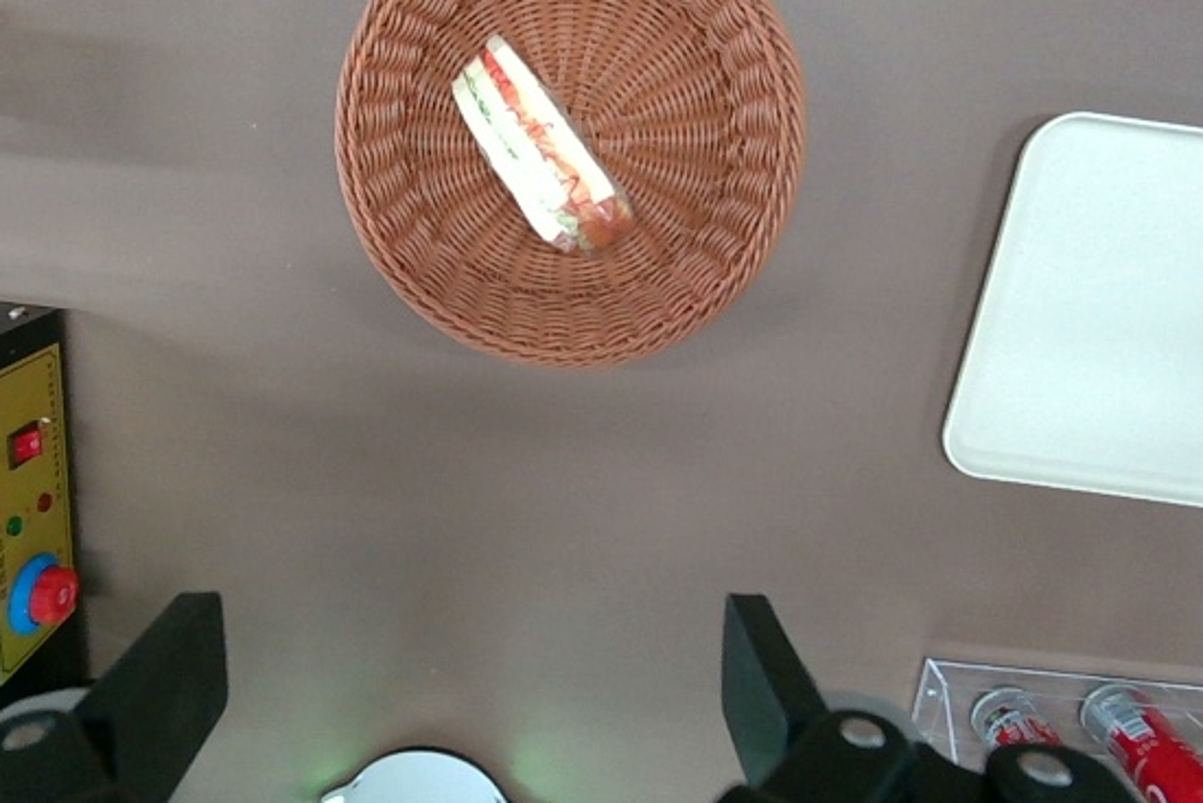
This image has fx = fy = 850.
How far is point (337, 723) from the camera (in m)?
0.72
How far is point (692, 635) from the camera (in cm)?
68.5
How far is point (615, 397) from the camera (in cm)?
63.1
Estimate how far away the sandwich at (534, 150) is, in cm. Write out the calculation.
True size ~ 5.1 cm
Edge pixels: (499, 177), (570, 125)
Apparent size = sqrt((570 - 499)**2 + (177 - 125)**2) = 88 px
Depth = focal length * true size / apparent size = 850 * 5.1 / 88 = 49.3 cm
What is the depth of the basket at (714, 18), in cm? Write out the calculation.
True size ~ 29.1 cm
Edge pixels: (335, 127), (806, 127)
Apparent size = 806 - 335 = 471 px
Depth = focal length * true size / apparent size = 850 * 29.1 / 471 = 52.5 cm
